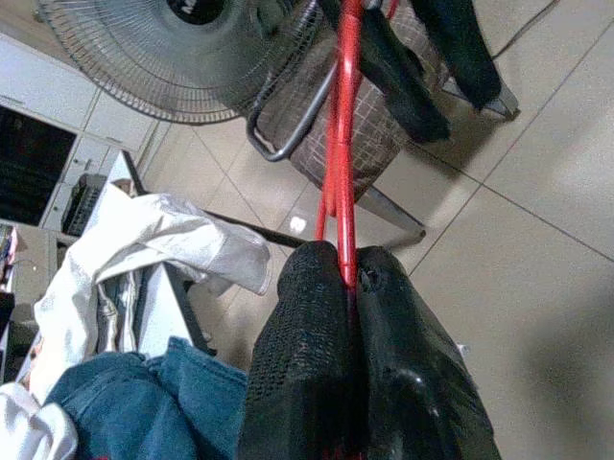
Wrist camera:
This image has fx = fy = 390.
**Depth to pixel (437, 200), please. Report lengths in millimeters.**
approx. 1046 mm

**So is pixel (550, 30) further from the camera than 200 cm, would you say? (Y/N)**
N

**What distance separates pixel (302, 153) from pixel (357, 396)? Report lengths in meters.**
approx. 0.770 m

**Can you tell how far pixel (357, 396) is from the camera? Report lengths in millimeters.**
approx. 64 mm

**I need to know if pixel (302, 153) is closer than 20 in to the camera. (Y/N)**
N

